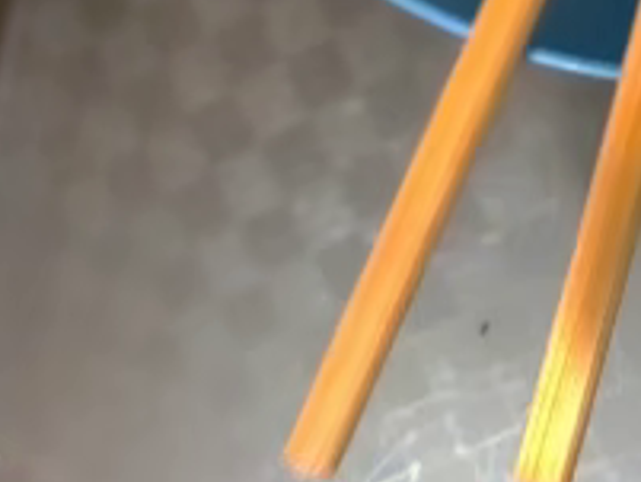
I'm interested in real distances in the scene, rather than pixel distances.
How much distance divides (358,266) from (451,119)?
0.260 ft

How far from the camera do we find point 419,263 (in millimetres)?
139

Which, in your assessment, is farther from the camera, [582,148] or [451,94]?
[582,148]

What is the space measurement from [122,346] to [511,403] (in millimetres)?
89

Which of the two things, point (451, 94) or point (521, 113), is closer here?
point (451, 94)

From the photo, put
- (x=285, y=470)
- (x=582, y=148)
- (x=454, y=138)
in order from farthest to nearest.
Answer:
(x=285, y=470) → (x=582, y=148) → (x=454, y=138)

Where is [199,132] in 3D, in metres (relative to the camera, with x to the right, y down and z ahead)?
(-0.024, -0.023, 0.226)

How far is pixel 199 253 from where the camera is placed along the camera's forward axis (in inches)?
9.06

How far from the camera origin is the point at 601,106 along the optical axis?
0.19 m

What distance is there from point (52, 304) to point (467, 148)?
13.8 centimetres

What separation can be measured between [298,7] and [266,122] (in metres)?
0.02

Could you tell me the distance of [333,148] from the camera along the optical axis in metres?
0.21

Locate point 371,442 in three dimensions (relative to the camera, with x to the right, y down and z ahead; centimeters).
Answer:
(1.1, 4.1, 21.7)

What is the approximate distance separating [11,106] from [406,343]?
104 mm

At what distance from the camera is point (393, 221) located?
13.9cm

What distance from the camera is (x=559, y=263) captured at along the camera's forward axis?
0.19 meters

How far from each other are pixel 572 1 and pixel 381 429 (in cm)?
10.1

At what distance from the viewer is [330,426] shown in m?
0.14

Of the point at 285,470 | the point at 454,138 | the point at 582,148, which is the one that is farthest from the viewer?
the point at 285,470

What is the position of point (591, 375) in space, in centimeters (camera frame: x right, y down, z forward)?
(3.4, 1.7, 12.9)

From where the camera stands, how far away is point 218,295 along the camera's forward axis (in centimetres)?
22.9

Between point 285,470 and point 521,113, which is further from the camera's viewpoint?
point 285,470

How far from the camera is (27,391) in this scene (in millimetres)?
256
